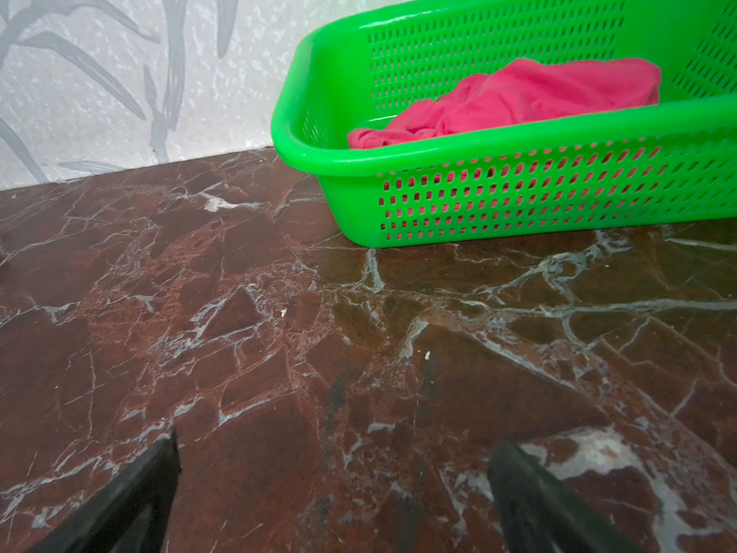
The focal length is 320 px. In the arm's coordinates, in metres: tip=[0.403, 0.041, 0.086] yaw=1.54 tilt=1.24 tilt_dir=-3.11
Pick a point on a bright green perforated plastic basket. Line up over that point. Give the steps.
Bright green perforated plastic basket: pixel (686, 159)
Where the gripper would land: (354, 506)
Offset right in the image: about 0.192 m
Offset up in the image: about 0.126 m
Image right, in the arm's axes = (cos(yaw), sin(yaw)) = (cos(1.54), sin(1.54)) = (0.031, 1.000)
Image up, in the arm's axes = (-sin(yaw), cos(yaw)) = (-1.000, 0.031)
Move = offset right * image right + offset up * image up = 0.192 * (0.031, 1.000) + 0.126 * (-1.000, 0.031) = (-0.120, 0.196) m
Goal = tip + move = (0.403, 0.041) + (-0.120, 0.196) = (0.283, 0.237) m
Length of the move = sqrt((-0.120)^2 + 0.196^2) = 0.230 m
Lined up before the move (within 0.02 m)? 0.230 >= 0.02, so no
